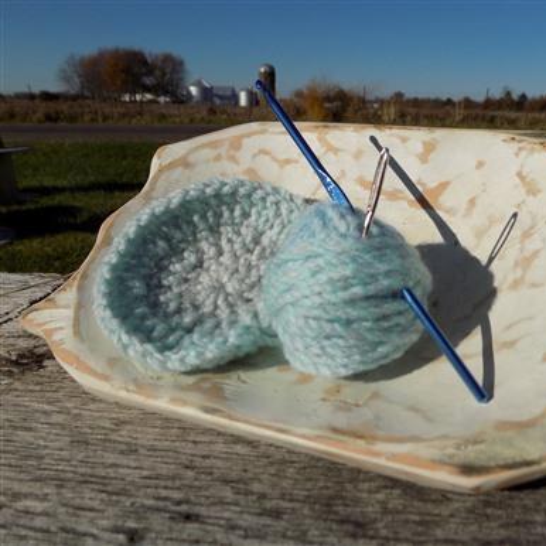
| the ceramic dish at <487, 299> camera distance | 0.407 metres. |
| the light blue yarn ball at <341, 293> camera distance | 0.368 metres. |
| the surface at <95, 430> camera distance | 0.377 metres. |
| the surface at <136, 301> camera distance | 0.399 metres. |
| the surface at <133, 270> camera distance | 0.405 metres. |
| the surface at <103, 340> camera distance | 0.394 metres. |
